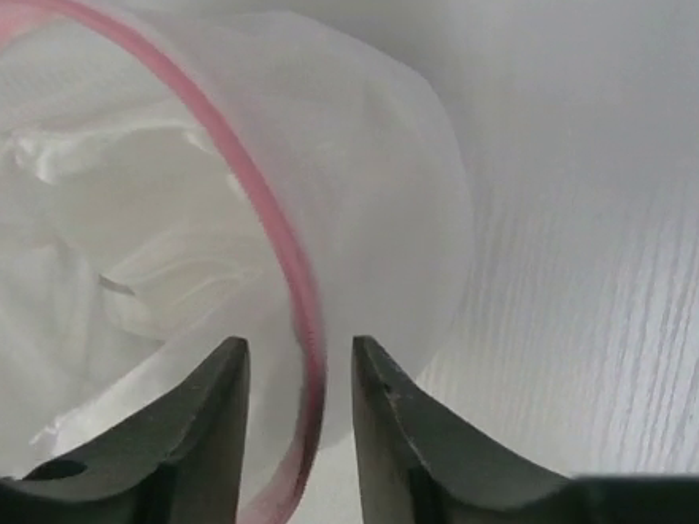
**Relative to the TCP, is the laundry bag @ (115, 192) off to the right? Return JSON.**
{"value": false}

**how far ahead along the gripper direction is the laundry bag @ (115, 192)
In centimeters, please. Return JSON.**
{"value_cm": 6.1}

